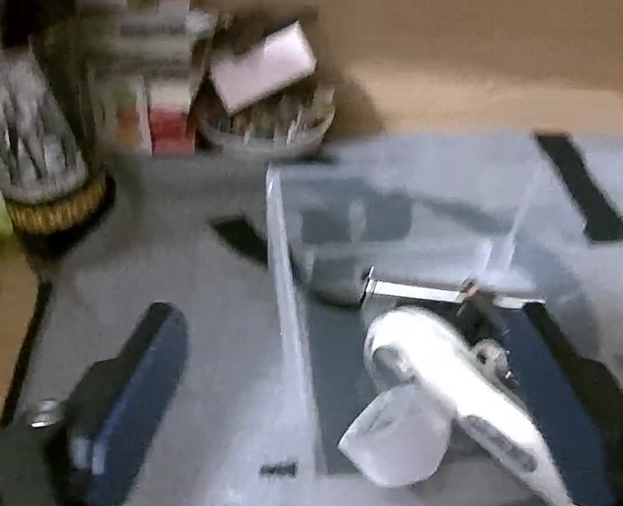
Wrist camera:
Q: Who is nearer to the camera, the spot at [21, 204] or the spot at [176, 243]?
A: the spot at [21, 204]
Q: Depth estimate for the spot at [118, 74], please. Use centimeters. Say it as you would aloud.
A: thirty centimetres
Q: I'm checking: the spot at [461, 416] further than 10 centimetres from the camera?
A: yes
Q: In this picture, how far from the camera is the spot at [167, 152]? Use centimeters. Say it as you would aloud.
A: thirty-five centimetres
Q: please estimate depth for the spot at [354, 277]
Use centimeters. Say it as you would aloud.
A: thirty-one centimetres
